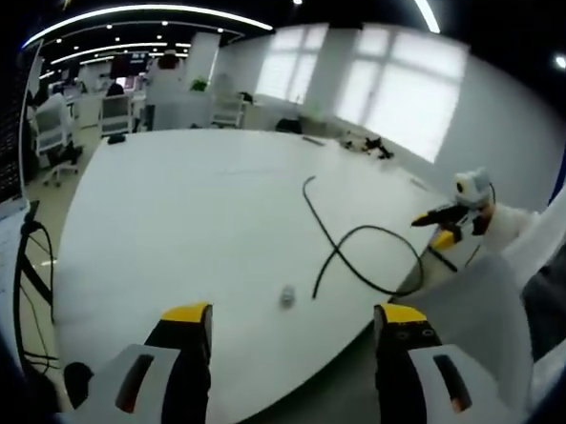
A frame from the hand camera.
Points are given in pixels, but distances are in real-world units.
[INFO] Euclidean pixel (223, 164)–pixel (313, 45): 3.20 meters
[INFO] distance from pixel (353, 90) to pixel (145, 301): 2.94 meters
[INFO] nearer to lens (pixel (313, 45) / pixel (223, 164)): pixel (223, 164)
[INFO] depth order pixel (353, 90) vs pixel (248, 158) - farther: pixel (353, 90)
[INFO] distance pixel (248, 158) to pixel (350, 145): 1.10 meters
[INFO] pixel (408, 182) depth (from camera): 1.28 meters
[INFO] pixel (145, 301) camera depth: 0.23 meters
